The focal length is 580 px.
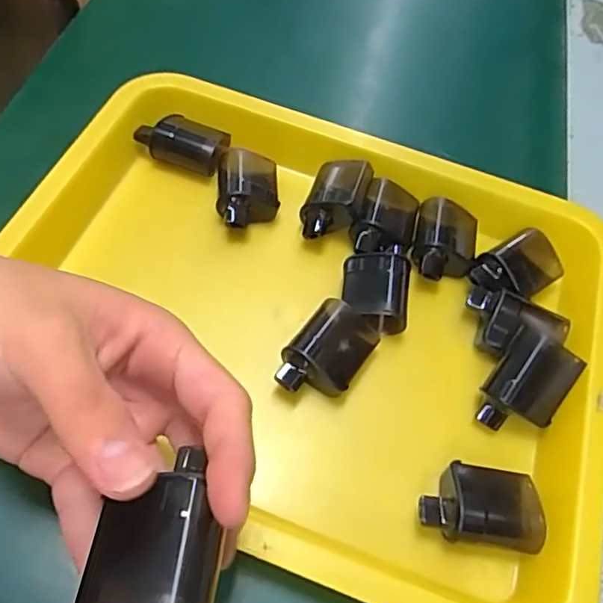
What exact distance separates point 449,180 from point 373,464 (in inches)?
7.28

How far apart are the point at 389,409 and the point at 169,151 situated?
0.21 meters

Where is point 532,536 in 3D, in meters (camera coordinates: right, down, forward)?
(0.107, 0.109, 0.268)

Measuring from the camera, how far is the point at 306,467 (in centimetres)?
28.9

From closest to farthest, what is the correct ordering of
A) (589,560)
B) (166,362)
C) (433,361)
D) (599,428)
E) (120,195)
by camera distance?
(166,362) → (589,560) → (599,428) → (433,361) → (120,195)

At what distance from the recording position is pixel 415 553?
274 millimetres

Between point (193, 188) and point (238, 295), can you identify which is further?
point (193, 188)

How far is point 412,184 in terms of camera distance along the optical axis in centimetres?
37.1

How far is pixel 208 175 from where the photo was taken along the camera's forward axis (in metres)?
0.38

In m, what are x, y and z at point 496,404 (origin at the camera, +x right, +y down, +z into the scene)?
(0.101, 0.054, 0.303)

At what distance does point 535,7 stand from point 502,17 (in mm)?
32

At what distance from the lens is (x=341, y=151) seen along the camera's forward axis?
379 mm

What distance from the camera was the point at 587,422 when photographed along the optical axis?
298mm

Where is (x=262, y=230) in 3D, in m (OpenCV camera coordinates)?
(-0.024, -0.044, 0.362)

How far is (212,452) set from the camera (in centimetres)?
17.1

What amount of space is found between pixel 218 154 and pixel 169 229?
0.195ft

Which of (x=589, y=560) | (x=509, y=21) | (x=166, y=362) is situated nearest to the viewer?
(x=166, y=362)

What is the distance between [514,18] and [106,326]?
508mm

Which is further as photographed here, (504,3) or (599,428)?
(504,3)

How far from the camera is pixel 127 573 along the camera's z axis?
0.17 metres

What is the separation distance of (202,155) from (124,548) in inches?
10.20

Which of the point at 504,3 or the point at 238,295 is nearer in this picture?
the point at 238,295

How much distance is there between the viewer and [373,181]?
37.5 cm
